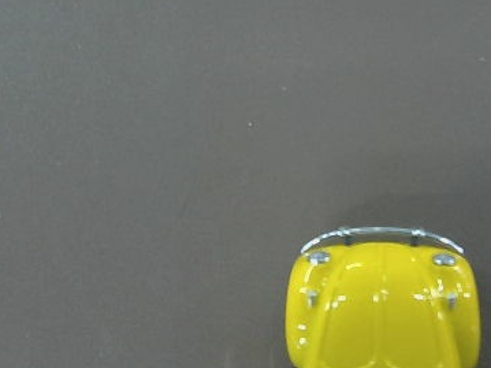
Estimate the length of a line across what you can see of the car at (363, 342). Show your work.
Real span ~ 4.5 cm
Edges: (286, 342), (480, 342)
Span in the image = 480 - 286 = 194 px
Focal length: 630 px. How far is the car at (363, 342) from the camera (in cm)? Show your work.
Depth = focal length * real span / span in the image = 630 * 4.5 / 194 = 14.6 cm
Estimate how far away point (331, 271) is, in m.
0.15
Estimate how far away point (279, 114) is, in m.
0.20
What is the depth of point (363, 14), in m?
0.21
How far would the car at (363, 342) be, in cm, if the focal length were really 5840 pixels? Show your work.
Depth = focal length * real span / span in the image = 5840 * 4.5 / 194 = 135.5 cm
